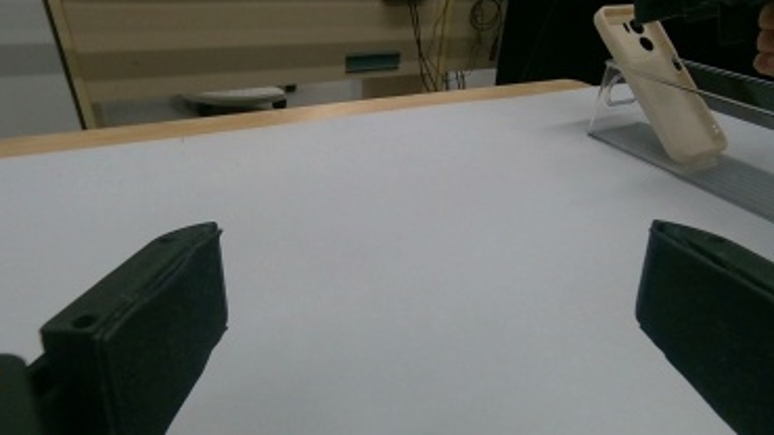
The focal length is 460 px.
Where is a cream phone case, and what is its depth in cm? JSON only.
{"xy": [689, 134], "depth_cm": 41.8}
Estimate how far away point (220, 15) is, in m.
1.29
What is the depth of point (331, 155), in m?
0.38
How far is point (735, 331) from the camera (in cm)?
7.1
